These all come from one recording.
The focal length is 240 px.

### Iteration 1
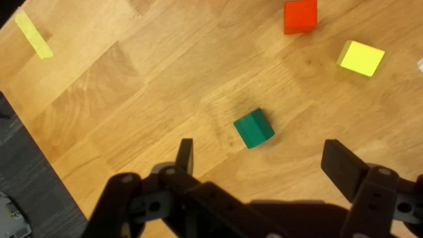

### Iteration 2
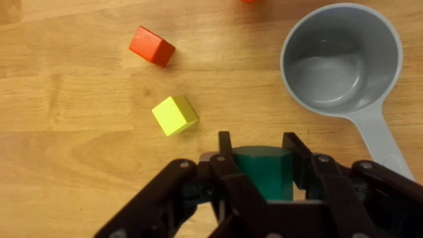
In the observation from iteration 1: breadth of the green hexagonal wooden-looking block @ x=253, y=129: 4 cm
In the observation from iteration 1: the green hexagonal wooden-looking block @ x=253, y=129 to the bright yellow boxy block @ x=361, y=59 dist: 14 cm
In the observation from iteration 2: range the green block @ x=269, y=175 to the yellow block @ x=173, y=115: 14 cm
